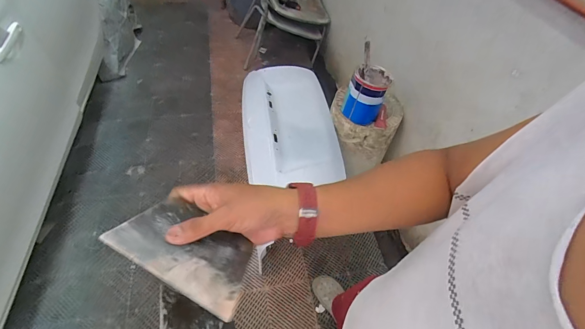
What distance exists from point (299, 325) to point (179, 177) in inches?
43.51

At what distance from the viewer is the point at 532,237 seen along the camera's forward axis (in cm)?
22.1

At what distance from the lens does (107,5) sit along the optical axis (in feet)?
6.49

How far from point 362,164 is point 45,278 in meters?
1.65

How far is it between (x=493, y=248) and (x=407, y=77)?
4.280ft

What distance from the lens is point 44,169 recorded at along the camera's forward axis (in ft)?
5.09

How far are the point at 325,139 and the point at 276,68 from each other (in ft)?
1.87

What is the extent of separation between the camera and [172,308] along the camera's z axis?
30.8cm

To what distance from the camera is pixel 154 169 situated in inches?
73.57

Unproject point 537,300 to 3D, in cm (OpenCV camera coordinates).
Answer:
(15.8, 8.8, 20.0)

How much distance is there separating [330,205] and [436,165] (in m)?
0.14

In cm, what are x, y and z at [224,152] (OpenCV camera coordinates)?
(-42.1, -7.2, 192.1)

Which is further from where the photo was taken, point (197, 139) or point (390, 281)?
point (197, 139)

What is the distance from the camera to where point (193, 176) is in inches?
75.97

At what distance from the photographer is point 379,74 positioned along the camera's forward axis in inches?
52.20

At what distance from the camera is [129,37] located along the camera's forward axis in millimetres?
2350

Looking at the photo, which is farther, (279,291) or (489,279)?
(279,291)

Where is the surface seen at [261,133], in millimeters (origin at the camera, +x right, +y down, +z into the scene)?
(-140, -143, 1409)

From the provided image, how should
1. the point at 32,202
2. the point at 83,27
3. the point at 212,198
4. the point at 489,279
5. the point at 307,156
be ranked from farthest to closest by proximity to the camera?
1. the point at 83,27
2. the point at 32,202
3. the point at 307,156
4. the point at 212,198
5. the point at 489,279

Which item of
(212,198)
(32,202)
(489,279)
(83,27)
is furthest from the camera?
(83,27)

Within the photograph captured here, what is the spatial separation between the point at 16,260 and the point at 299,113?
149.5 centimetres

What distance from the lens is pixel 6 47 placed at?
1.09m

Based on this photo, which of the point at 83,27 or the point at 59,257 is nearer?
the point at 59,257
